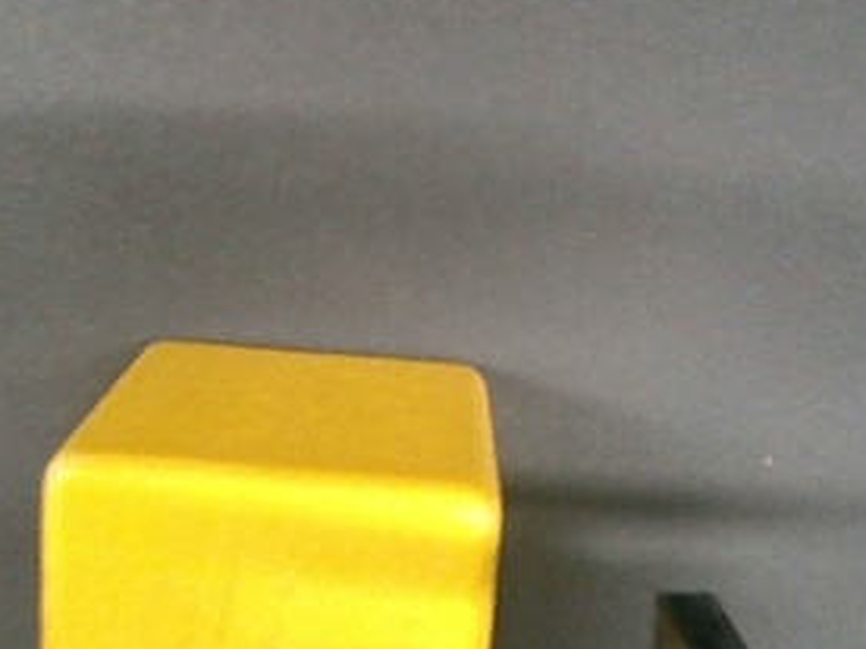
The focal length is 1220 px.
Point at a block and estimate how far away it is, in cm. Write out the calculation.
Position in the image: (271, 518)
Edge pixels: (45, 598), (492, 635)
Size in pixels = √((492 − 45)² + (635 − 598)²) = 449 px
Physical size ≈ 4.7 cm
Depth = focal length × physical size ÷ size in pixels = 1220 × 4.7 ÷ 449 = 12.8 cm
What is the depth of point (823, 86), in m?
0.162
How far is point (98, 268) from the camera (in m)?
0.172
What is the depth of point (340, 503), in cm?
12.6
